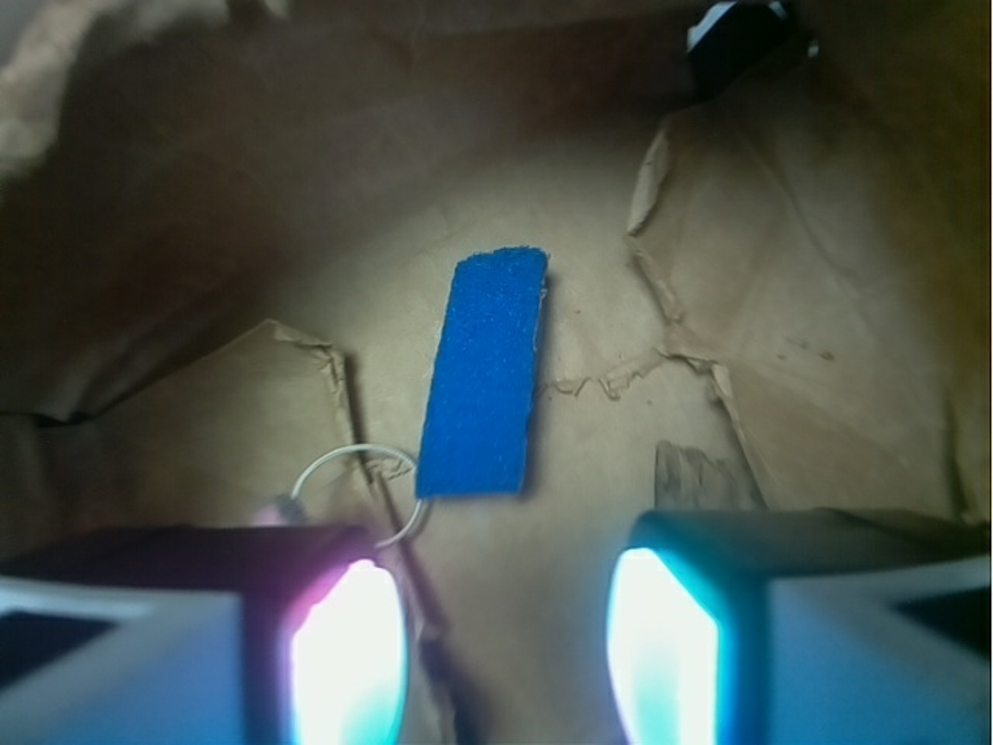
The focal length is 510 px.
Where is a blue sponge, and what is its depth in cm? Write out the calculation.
Location: (474, 441)
Edge pixels: (468, 494), (494, 252)
Size in pixels = √((494 - 468)² + (494 - 252)²) = 243 px
Physical size ≈ 6.9 cm
Depth = focal length · physical size / size in pixels = 510 · 6.9 / 243 = 14.5 cm
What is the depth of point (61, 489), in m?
0.153
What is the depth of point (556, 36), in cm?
12.6
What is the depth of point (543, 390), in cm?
15.5
